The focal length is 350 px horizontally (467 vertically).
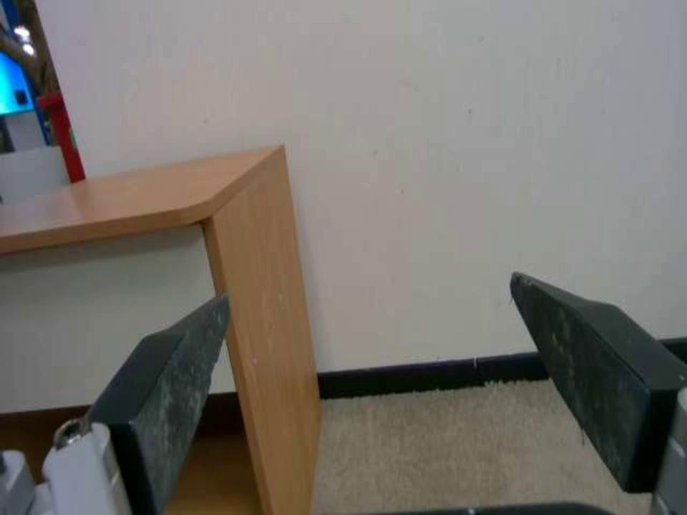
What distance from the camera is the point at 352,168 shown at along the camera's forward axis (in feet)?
2.244

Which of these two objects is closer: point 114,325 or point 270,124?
point 114,325

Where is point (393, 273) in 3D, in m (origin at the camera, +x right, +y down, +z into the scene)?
(0.106, 0.022, 0.746)

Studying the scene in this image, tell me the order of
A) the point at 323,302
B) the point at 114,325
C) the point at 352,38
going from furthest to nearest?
the point at 323,302, the point at 352,38, the point at 114,325

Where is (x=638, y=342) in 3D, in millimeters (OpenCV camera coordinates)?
(71, 15, 83)

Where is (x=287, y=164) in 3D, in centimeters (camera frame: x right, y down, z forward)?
(-11.1, -13.9, 68.3)

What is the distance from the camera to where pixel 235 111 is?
2.161ft

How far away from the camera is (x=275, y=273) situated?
20.37 inches

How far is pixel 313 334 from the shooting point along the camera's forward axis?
795 mm

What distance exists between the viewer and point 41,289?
1.239ft

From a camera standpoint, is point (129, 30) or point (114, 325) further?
point (129, 30)

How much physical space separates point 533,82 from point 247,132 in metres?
0.532

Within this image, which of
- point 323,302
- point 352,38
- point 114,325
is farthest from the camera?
point 323,302

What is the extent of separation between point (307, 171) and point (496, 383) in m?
0.583

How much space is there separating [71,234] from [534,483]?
736 mm

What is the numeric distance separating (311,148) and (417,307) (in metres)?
0.341

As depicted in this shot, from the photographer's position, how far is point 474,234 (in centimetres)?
71.5

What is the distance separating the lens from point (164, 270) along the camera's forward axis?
0.358 meters

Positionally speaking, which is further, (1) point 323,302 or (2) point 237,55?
(1) point 323,302

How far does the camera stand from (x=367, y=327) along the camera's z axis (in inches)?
31.00

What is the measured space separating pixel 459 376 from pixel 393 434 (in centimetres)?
19.6

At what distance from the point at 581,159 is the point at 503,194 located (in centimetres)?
14.9

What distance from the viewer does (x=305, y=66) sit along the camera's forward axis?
63.3 cm
